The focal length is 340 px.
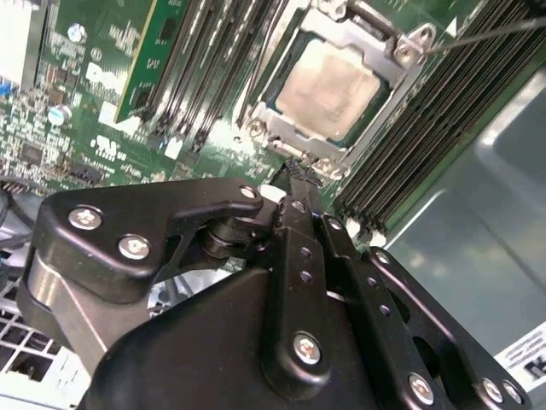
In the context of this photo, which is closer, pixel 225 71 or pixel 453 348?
pixel 453 348

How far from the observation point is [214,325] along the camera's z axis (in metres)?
0.065

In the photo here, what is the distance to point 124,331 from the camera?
0.063m

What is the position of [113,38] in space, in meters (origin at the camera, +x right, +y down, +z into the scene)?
(-0.077, -0.081, 0.164)

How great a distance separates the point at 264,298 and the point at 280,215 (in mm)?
43

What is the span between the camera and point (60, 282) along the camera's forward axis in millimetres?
66

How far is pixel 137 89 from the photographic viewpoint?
15.3 centimetres

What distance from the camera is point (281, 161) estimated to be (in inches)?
7.90

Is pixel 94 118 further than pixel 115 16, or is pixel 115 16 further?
pixel 94 118

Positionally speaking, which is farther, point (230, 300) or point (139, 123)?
point (139, 123)

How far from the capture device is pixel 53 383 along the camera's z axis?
0.640ft

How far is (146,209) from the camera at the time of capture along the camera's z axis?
82 mm

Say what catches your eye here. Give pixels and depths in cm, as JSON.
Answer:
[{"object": "cpu cover", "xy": [367, 26], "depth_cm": 15.8}]

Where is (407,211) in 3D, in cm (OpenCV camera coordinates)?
(8.8, 0.5, 21.7)

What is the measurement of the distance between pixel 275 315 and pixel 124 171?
16.8cm

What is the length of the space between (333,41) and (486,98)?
9.0cm

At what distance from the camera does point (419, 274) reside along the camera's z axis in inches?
7.59

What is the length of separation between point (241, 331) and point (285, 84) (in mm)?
134
